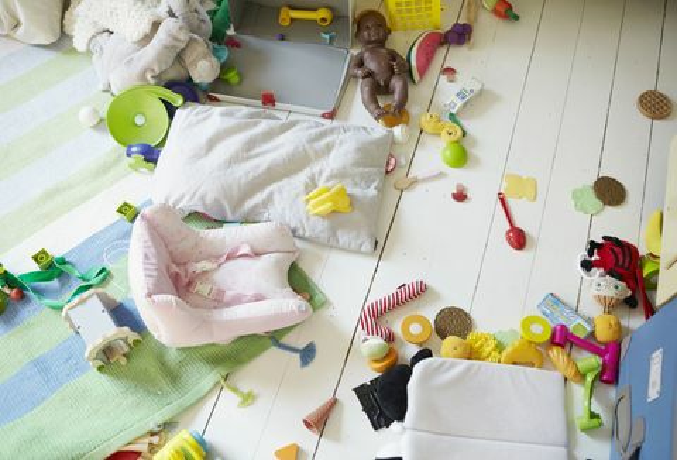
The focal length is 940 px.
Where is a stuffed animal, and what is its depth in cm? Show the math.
Position in the image: (619, 267)
Opposite edges: (593, 240), (653, 312)
Size in pixels = sqrt((653 - 593)**2 + (312 - 240)**2) = 94 px
Physical size ~ 15.0 cm
Depth = focal length * physical size / size in pixels = 940 * 15.0 / 94 = 150.0 cm
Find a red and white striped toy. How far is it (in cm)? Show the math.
Position in the image: (387, 306)
Opposite edges: (363, 332), (419, 280)
Size in pixels = sqrt((419 - 363)**2 + (332 - 280)**2) = 76 px
Physical size ~ 12.3 cm
Depth = focal length * physical size / size in pixels = 940 * 12.3 / 76 = 152.1 cm
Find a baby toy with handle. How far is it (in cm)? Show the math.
Position in the image: (587, 395)
Opposite edges: (587, 429), (590, 356)
Size in pixels = sqrt((590 - 587)**2 + (429 - 356)**2) = 73 px
Physical size ~ 11.1 cm
Depth = focal length * physical size / size in pixels = 940 * 11.1 / 73 = 142.9 cm
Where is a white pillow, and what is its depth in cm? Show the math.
Position in the image: (274, 170)
Opposite edges: (161, 155), (381, 189)
Size in pixels = sqrt((381 - 161)**2 + (189 - 155)**2) = 223 px
Physical size ~ 37.9 cm
Depth = focal length * physical size / size in pixels = 940 * 37.9 / 223 = 159.8 cm
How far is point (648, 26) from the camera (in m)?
1.812
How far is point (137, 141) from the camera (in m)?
1.698
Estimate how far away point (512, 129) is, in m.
1.693
